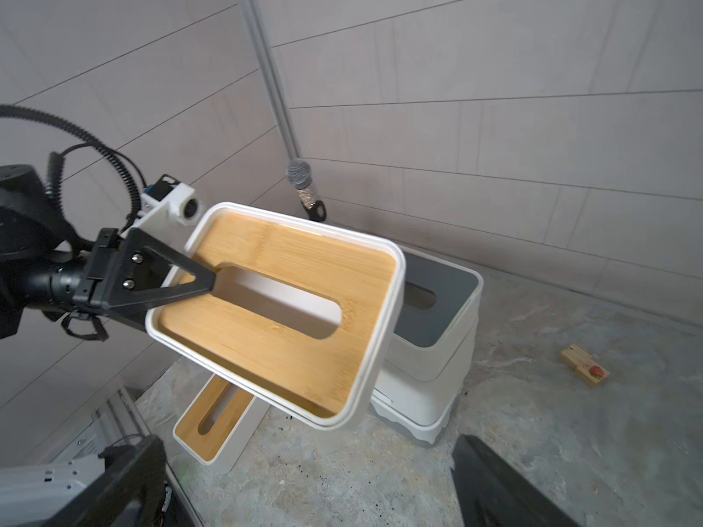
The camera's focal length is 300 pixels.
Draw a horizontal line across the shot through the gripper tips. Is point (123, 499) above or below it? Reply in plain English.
Point (123, 499) appears below the gripper tips in the shot.
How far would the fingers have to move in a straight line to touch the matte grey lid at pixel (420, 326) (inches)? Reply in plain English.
10.1 inches away.
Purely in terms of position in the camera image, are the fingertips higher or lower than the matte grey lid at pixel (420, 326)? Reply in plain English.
In the camera image, the fingertips appear lower than the matte grey lid at pixel (420, 326).
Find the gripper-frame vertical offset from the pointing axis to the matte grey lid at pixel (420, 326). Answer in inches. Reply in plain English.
The gripper should go 3.9 inches down.
